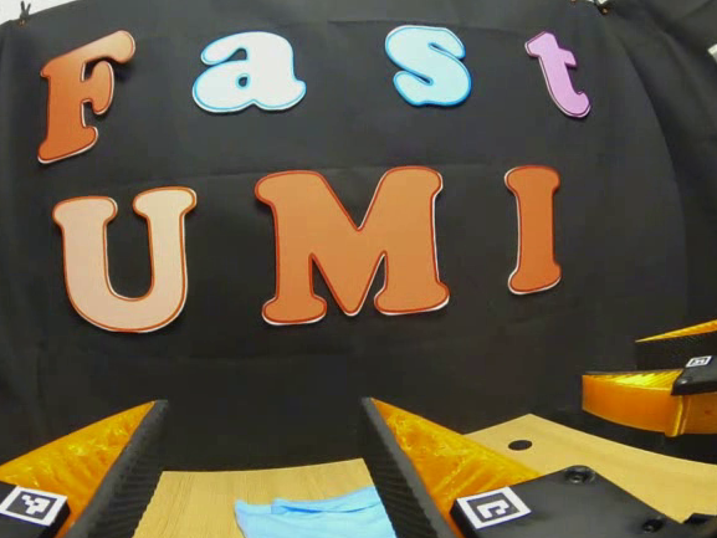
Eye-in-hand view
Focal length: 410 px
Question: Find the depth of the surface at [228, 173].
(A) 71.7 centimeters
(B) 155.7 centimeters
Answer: A

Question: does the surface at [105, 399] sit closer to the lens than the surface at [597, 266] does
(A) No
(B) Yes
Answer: B

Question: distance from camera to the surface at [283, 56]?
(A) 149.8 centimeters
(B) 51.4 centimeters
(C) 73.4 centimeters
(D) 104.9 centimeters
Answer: C

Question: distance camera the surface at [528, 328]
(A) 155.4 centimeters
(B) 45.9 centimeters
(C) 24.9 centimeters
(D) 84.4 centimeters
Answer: D

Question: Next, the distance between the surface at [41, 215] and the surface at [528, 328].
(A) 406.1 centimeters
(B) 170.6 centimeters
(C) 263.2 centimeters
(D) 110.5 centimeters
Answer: D

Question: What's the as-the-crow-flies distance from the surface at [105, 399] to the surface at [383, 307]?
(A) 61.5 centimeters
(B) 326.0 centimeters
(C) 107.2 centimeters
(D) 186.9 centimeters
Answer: A

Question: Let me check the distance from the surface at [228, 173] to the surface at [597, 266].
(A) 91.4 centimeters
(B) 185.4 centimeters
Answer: A

